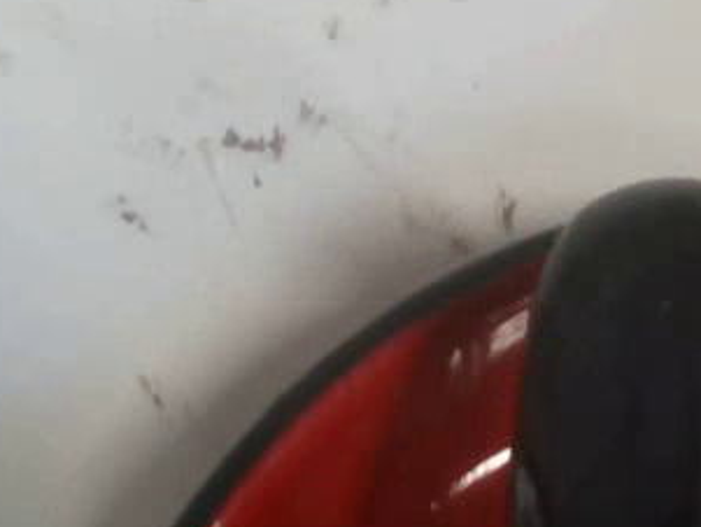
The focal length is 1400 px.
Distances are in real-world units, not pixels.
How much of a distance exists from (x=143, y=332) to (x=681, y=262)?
4.42 inches

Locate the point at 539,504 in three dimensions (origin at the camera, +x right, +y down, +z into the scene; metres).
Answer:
(0.023, 0.030, 0.171)

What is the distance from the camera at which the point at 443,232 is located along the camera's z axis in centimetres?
26.6

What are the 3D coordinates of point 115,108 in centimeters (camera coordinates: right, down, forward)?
(-4.3, -2.8, 26.2)

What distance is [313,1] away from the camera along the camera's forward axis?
0.901ft

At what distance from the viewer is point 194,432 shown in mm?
248

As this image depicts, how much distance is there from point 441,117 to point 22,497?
105 millimetres

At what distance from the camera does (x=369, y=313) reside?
0.850 ft

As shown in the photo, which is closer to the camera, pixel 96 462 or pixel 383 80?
pixel 96 462

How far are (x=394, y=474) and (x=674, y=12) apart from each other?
118mm

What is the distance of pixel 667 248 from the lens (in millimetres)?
172

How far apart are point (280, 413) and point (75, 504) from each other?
0.157ft

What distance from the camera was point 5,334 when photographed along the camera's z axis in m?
0.247

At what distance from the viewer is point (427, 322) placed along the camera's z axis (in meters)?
0.223

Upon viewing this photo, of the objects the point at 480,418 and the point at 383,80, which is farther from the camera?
the point at 383,80

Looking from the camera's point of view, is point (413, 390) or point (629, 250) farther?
point (413, 390)

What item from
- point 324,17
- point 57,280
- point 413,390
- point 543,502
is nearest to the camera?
point 543,502

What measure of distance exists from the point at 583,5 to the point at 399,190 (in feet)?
0.182

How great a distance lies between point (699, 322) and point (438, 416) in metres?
0.072

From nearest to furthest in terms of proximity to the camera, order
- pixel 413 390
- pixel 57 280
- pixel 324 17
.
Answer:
pixel 413 390, pixel 57 280, pixel 324 17

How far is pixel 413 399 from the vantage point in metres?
0.226

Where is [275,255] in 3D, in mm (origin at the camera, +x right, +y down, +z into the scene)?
(-14, -1, 259)

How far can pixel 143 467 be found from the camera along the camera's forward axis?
245 millimetres
